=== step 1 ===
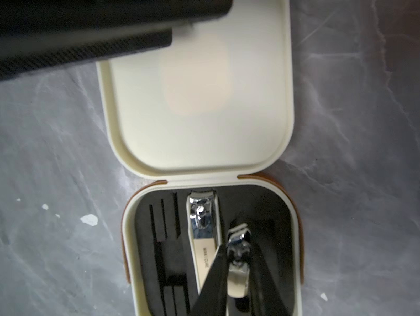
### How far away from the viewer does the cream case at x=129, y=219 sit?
11.7 cm

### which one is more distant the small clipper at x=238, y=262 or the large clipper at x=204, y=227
The large clipper

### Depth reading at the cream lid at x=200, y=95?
10.5 cm

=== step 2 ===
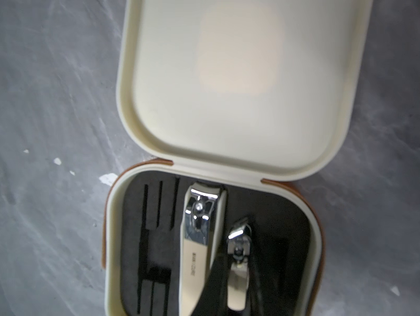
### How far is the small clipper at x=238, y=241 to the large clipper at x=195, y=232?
2.2 cm

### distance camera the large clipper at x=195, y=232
9.3 cm

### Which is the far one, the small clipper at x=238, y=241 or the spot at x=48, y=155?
The spot at x=48, y=155

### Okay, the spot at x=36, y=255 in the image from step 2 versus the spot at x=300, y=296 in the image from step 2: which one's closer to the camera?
The spot at x=300, y=296 in the image from step 2

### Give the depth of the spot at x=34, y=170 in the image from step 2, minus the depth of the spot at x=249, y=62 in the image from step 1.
2.1 cm

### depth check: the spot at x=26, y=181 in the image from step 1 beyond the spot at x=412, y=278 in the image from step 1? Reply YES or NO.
YES

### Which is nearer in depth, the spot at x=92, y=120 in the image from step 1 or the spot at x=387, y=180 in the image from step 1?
The spot at x=387, y=180 in the image from step 1

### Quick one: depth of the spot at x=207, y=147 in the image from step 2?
9.3 cm

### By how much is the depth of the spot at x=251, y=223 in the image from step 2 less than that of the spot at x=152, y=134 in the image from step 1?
2.2 cm

